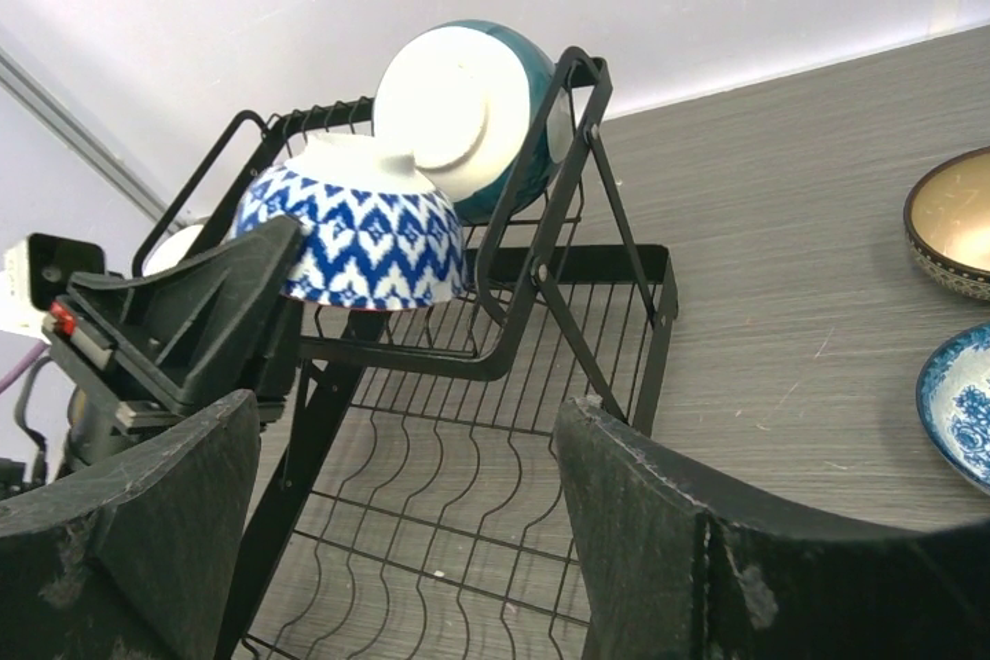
Prompt: Ignoring left-right and up-down, how far ahead of the fingers along the approach axis is the blue-and-white bowl seen at (382, 261)? I need it in cm.
Response: 9.3

Prompt: Ignoring left-right and up-down, how far ahead of the fingers along the approach axis is the rack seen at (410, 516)? I need it in cm.
Response: 11.4

Prompt: How far apart sideways are the gripper tips and the blue-and-white bowl seen at (382, 261), and in what direction? I need it in cm.
Response: left: 1.0

